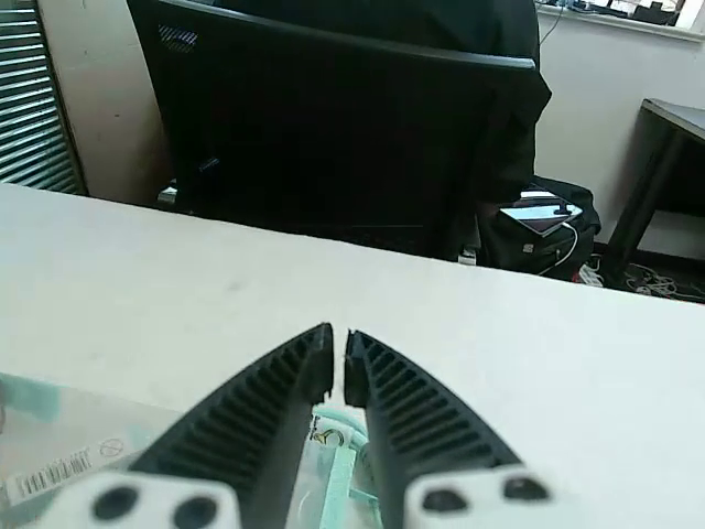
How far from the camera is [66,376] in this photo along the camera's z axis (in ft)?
0.93

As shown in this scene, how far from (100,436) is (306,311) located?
6.14 inches

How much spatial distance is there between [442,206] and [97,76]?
1.03 m

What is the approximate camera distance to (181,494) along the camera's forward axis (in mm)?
74

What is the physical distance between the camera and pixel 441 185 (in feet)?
2.21

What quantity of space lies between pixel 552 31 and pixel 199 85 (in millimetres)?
1897

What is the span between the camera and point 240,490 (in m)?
0.08

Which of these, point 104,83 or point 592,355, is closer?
point 592,355

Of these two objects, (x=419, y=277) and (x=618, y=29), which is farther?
(x=618, y=29)

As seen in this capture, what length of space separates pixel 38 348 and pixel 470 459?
298 millimetres

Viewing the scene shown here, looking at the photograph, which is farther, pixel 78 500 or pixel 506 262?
pixel 506 262

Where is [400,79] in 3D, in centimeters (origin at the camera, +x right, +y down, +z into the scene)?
(4.2, -20.1, 54.0)

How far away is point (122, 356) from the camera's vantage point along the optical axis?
0.991ft

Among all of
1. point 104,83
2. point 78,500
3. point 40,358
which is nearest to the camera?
point 78,500

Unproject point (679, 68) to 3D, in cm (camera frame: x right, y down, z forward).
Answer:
(126.9, -78.4, 198.7)

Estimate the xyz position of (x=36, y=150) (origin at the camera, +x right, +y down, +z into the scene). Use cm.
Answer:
(-71.7, -25.2, 109.8)

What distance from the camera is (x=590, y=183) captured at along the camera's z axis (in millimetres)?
2275

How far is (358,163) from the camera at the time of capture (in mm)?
645

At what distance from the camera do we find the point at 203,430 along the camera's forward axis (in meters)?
0.09

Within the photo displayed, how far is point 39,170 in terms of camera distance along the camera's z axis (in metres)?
1.11

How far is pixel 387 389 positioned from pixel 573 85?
2.34 m

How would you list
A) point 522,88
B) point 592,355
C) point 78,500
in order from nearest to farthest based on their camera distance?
point 78,500, point 592,355, point 522,88

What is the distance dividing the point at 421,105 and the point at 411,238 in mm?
222
